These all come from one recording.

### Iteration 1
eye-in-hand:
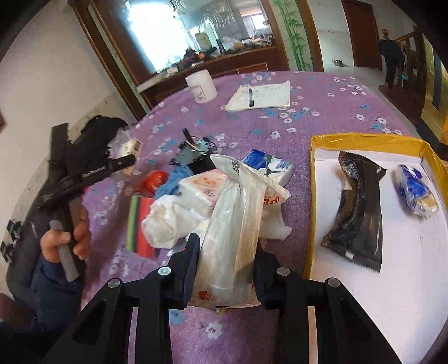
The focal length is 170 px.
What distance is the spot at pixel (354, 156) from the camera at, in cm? 16 centimeters
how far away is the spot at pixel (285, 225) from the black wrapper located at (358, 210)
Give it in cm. 9 centimeters
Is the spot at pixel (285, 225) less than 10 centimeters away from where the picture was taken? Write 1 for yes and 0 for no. 0

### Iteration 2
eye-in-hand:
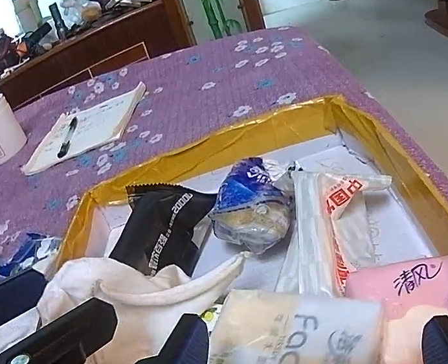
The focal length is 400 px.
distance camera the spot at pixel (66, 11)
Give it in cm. 130 centimeters
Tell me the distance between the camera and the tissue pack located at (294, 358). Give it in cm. 12 centimeters
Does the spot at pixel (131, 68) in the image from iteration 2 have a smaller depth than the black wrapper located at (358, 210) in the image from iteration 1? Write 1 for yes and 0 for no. 0

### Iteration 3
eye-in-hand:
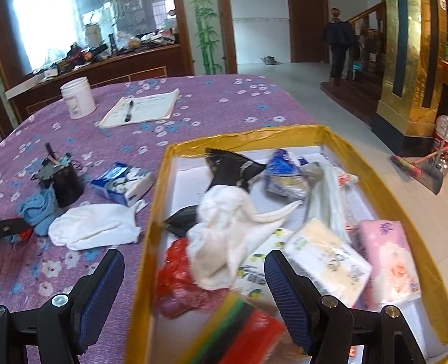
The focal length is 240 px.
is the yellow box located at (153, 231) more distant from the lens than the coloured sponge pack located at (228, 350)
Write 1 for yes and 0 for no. 1
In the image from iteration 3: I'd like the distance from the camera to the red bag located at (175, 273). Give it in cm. 17 centimeters
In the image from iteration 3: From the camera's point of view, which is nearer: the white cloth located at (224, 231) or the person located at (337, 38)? The white cloth
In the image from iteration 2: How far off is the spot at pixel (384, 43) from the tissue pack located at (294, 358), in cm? 296 centimeters
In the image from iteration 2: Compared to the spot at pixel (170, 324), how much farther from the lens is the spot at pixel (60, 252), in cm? 9 centimeters
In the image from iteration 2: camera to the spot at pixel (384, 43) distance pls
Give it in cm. 264 centimeters
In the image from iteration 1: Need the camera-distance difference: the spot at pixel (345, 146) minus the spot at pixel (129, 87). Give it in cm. -115 centimeters
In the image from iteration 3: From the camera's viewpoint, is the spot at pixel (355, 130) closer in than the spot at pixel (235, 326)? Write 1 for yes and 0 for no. 0
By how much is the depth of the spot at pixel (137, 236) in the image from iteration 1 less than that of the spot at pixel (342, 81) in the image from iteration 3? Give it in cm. 259 centimeters
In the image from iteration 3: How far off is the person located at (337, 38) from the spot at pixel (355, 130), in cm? 130 centimeters
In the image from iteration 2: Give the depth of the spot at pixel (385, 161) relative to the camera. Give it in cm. 24 centimeters
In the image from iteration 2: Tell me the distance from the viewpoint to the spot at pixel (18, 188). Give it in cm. 53 centimeters
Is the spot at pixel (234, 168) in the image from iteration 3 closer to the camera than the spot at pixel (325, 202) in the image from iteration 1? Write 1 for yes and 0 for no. 0
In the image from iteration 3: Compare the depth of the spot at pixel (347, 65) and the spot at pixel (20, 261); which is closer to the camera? The spot at pixel (20, 261)
